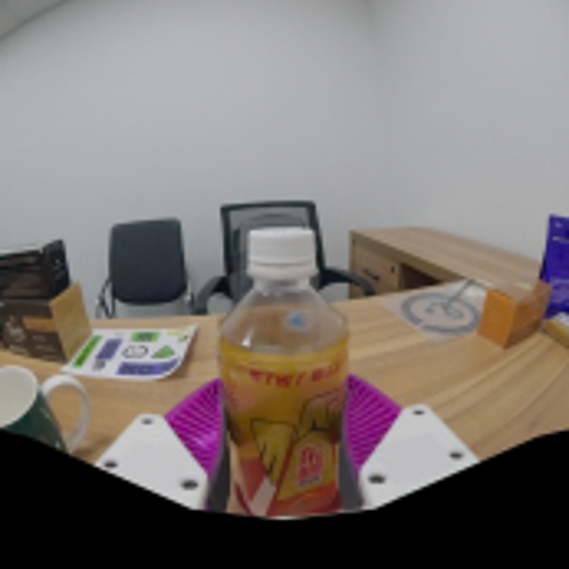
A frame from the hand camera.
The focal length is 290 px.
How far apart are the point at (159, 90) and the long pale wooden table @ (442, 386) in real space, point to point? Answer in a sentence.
It comes to 160.6 cm.

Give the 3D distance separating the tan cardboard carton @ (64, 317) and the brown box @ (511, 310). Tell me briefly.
Around 61.3 cm.

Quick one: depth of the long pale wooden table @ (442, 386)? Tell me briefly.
26.9 cm.

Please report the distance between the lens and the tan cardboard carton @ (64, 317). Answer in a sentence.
It's about 31.4 cm away.

